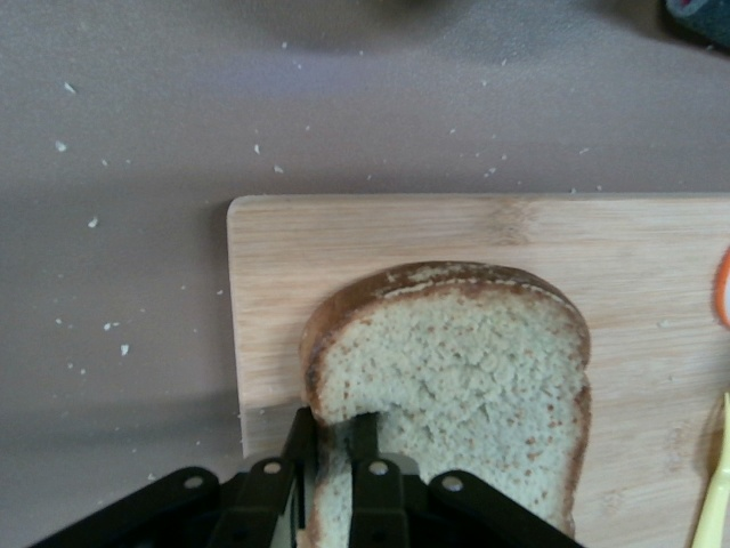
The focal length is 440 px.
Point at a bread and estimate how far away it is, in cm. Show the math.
Position in the image: (468, 353)
Endpoints: (311, 408), (588, 396)
Apparent size = sqrt((588 - 311)^2 + (408 - 396)^2) = 277 px
Actual size: about 9.8 cm
Depth = focal length * actual size / apparent size = 440 * 9.8 / 277 = 15.6 cm
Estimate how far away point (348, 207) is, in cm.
14.5
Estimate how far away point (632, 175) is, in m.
0.184
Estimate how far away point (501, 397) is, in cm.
14.9
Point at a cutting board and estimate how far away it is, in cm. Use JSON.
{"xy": [634, 259], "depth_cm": 17.9}
